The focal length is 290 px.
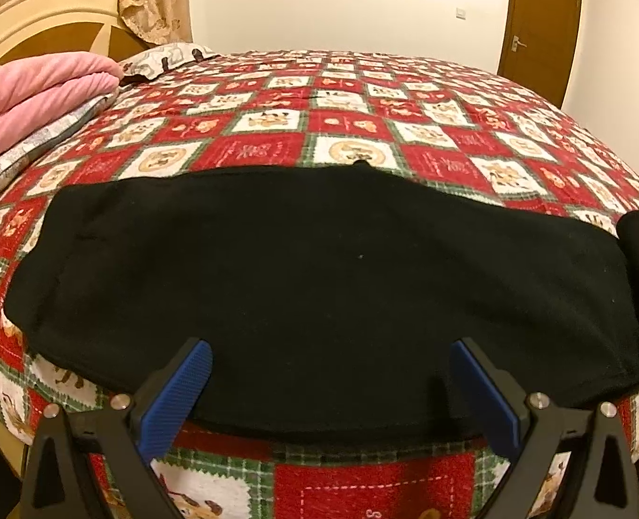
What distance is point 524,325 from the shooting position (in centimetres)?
12.5

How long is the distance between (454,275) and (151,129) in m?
0.39

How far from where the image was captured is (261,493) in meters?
0.10

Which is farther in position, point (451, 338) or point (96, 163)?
point (96, 163)

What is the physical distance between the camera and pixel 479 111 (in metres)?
0.42

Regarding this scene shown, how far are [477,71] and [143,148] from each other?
1.42m

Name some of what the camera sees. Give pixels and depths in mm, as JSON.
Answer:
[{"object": "pants", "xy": [318, 284], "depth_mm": 139}, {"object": "bed", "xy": [337, 133], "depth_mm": 283}]

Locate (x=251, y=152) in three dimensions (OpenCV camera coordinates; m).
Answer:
(-0.062, -0.098, 0.246)

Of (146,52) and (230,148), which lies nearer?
(230,148)

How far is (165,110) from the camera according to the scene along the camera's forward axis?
0.40m

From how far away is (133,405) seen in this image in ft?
0.20

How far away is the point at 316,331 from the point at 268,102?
15.25 inches

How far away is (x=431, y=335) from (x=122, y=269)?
0.545ft

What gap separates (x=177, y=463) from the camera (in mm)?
101

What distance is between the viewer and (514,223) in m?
0.17

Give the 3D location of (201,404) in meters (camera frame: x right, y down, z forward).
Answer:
(-0.049, 0.060, 0.101)

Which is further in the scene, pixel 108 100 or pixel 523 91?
pixel 523 91

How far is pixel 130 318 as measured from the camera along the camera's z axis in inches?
4.75
